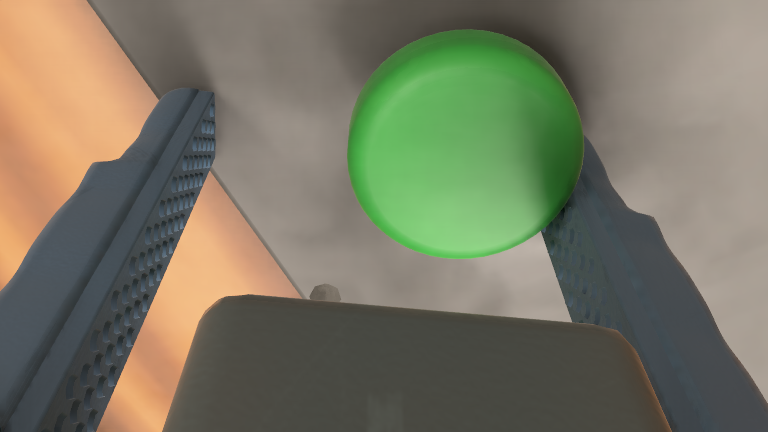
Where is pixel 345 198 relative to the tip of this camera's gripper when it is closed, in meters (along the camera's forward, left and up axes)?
(0.008, 0.008, -0.013)

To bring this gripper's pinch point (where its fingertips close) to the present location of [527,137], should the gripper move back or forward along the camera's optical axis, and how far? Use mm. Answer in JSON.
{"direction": "back", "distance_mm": 40}

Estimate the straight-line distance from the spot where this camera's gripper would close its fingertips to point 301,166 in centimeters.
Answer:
1.9

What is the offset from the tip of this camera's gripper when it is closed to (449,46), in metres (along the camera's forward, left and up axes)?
(-0.045, -0.013, 0.012)

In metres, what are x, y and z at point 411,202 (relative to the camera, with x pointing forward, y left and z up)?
(0.135, -0.005, 0.003)

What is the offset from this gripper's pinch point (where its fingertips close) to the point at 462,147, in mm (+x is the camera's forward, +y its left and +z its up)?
(-39, -16, -5)

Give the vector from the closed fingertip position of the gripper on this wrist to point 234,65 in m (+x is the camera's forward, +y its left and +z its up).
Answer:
(-0.010, 0.031, 0.016)

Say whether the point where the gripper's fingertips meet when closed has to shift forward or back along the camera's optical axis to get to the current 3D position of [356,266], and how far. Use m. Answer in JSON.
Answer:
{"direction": "forward", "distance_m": 0.019}

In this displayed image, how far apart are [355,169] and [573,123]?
4.0 cm

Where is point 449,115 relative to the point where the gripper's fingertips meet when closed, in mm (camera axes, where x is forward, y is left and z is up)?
(-42, -13, 0)

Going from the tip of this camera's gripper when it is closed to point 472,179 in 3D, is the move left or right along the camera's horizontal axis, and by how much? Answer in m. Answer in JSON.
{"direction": "right", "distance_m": 0.018}

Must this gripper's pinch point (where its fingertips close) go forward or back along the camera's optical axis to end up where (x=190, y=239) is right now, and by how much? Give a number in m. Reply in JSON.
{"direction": "forward", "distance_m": 0.024}

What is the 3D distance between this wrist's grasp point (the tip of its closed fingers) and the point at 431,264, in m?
0.04

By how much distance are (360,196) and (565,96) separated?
0.135ft

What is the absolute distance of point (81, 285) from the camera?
9.8 cm

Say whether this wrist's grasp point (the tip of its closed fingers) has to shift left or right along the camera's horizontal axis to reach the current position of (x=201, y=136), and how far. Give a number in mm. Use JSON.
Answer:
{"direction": "left", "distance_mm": 36}

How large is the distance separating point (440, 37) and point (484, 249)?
0.136ft

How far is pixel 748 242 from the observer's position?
0.601 ft

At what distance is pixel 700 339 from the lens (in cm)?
10.4

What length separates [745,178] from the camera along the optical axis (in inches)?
6.83
